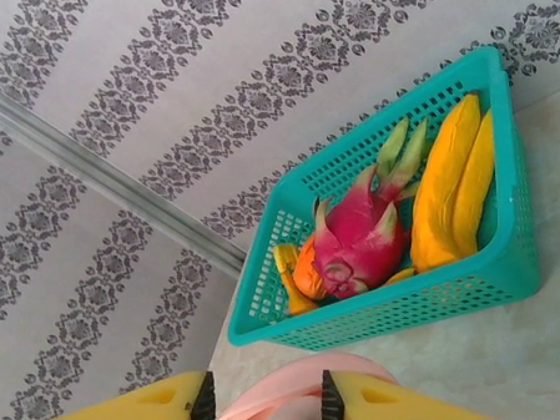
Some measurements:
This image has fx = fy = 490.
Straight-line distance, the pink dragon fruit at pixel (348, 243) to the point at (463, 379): seventeen centimetres.
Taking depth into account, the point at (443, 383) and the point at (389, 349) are eight centimetres apart.
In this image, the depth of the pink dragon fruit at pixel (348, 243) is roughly fifty-one centimetres.
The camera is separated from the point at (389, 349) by fifty-one centimetres.
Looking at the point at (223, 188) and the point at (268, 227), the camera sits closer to the point at (268, 227).
